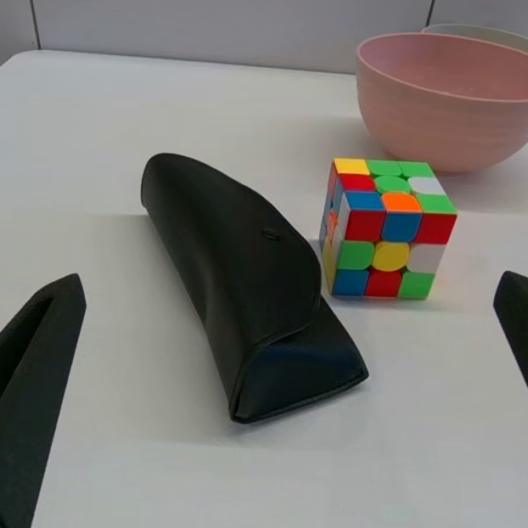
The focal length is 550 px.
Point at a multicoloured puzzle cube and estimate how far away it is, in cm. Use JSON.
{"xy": [389, 213], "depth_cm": 26.3}
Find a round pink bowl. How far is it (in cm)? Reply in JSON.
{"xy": [453, 126], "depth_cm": 35.2}
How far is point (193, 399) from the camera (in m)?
0.240
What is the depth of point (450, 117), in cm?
34.7
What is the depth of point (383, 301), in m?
0.298
